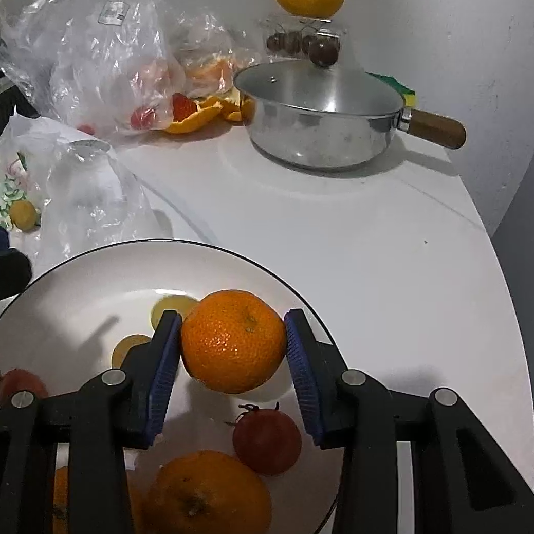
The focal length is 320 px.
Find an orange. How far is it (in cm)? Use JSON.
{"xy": [233, 337], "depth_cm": 9.6}
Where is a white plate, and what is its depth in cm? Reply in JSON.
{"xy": [61, 330], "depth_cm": 14.8}
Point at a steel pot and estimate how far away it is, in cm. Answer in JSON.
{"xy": [335, 117], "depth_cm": 21.9}
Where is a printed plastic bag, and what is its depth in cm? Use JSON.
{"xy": [84, 50], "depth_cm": 27.1}
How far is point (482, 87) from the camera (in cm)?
38.9
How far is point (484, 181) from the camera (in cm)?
50.1
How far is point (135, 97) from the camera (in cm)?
29.4
